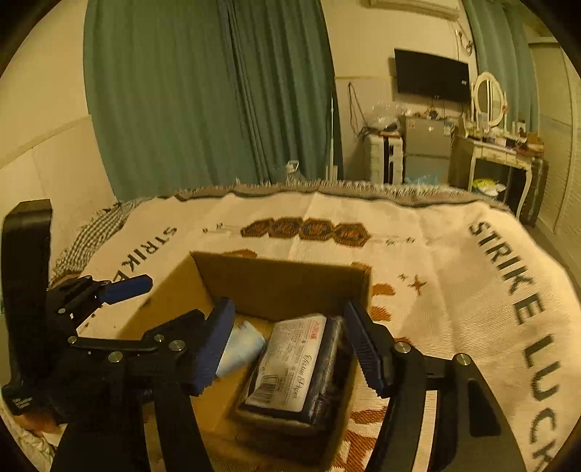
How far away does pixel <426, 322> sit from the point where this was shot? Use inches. 9.4 in.
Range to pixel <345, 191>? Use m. 0.542 m.
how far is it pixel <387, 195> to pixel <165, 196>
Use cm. About 70.4 cm, straight-line.
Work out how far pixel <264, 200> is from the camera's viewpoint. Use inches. 22.3 in.
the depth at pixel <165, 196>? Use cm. The depth is 69.1 cm.
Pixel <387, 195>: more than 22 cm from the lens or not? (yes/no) Yes.
